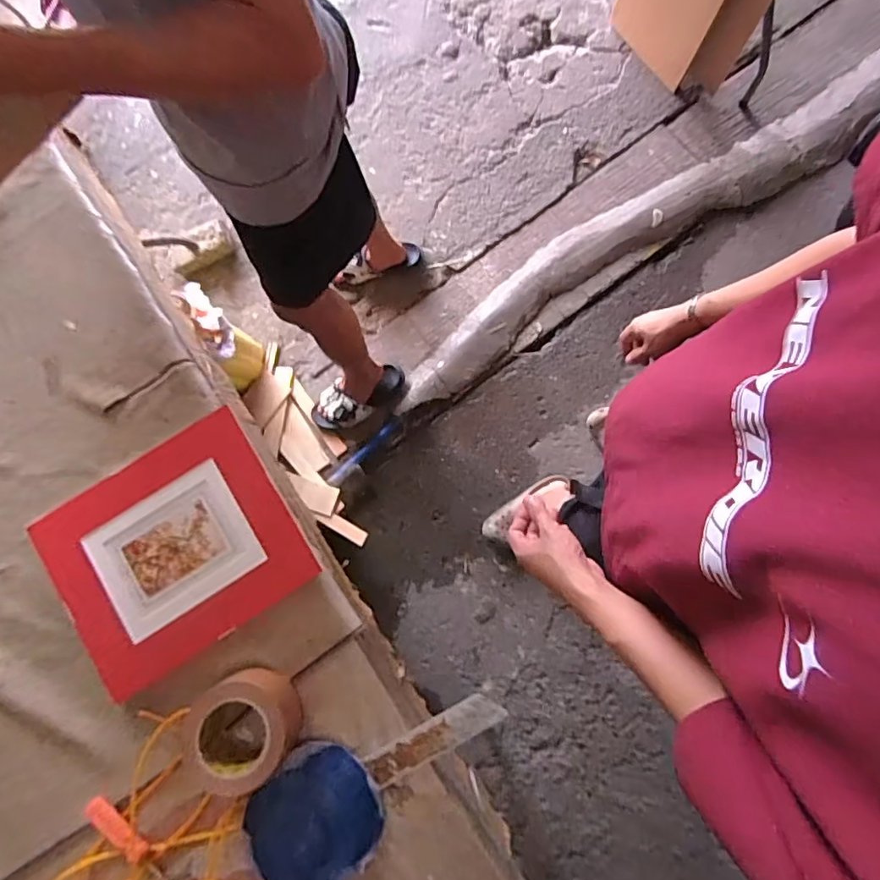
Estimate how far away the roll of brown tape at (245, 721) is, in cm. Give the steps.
Endpoints: (243, 669), (243, 796)
Physical size ≈ 14.4 cm
Apparent size = 796 - 669 = 127 px
Focal length ≈ 530 px
Distance from the camera = focal length · physical size / apparent size = 530 · 14.4 / 127 = 60.1 cm
